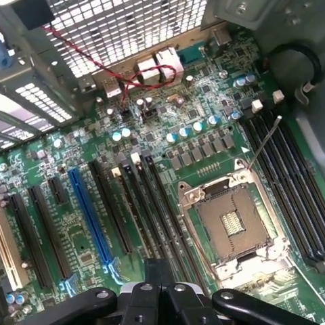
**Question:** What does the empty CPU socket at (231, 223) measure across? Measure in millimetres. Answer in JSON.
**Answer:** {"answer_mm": 49}

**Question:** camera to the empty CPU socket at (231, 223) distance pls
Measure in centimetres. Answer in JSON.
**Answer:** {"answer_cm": 24.0}

